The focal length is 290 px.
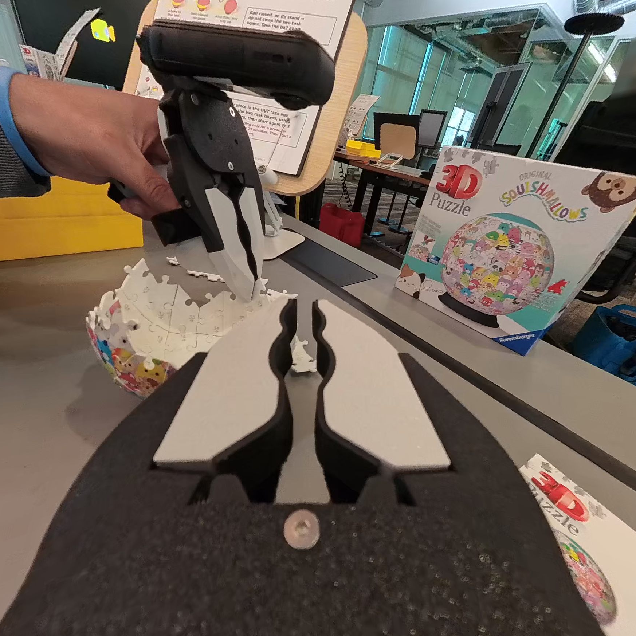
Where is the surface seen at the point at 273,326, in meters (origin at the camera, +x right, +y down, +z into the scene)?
(-0.016, 0.003, 0.104)

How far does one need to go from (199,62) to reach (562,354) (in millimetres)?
469

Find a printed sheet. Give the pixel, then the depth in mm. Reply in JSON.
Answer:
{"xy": [591, 544], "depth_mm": 185}

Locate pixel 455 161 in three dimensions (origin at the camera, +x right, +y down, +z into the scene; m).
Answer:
(0.160, -0.184, 0.360)

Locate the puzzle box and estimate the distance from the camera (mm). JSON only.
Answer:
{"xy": [516, 241], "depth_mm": 337}

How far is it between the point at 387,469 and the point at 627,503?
0.274 m

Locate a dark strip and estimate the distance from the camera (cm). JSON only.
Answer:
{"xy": [450, 363], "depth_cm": 32.2}

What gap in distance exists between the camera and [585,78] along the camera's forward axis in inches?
193.37

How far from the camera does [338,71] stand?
15.07 inches

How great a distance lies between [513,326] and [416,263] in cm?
14.6

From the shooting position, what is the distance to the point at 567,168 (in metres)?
0.292

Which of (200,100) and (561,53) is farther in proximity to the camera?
(561,53)

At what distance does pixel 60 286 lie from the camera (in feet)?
1.035

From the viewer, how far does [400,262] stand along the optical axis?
2620 millimetres

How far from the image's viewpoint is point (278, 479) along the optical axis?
18.2cm

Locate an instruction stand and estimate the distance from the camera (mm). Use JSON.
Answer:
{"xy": [266, 135], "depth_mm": 393}

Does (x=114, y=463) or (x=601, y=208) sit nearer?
(x=114, y=463)

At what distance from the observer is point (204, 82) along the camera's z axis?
0.632 feet

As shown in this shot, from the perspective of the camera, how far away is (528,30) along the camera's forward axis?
4686 millimetres

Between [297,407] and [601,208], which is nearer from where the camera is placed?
[297,407]

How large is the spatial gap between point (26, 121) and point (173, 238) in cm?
10.8
